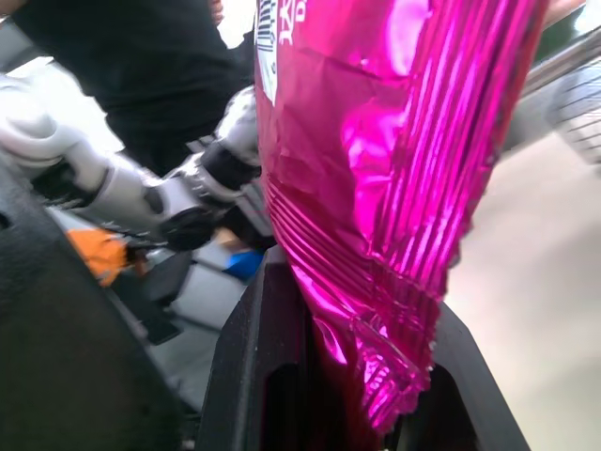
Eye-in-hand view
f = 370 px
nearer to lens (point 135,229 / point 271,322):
point 271,322
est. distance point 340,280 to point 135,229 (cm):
35
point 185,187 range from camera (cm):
38
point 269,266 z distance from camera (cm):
7
